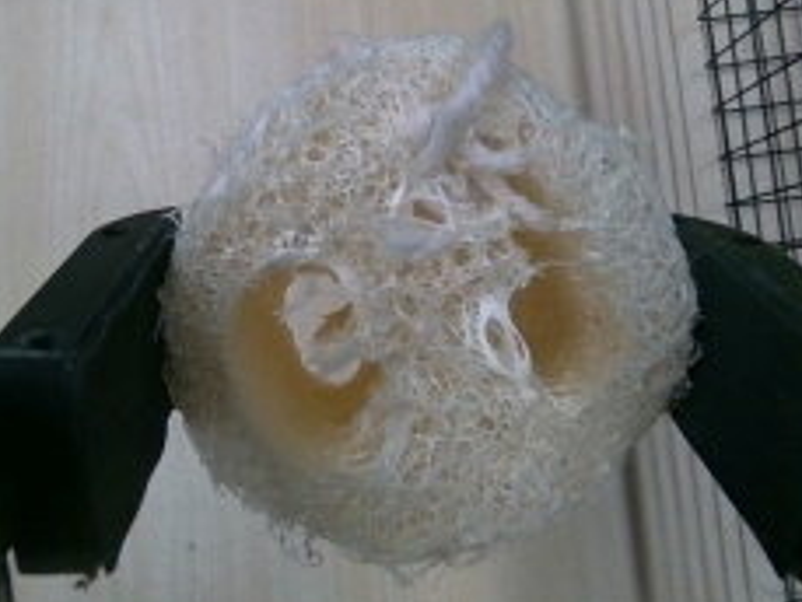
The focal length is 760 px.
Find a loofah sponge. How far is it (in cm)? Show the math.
Position in the image: (429, 292)
Opposite edges: (248, 502), (586, 119)
Apparent size = sqrt((586 - 248)**2 + (502 - 119)**2) = 511 px
Real size ~ 5.2 cm
Depth = focal length * real size / apparent size = 760 * 5.2 / 511 = 7.7 cm
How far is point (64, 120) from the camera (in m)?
0.235
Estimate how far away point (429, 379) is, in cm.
7.3
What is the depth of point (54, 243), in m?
0.231
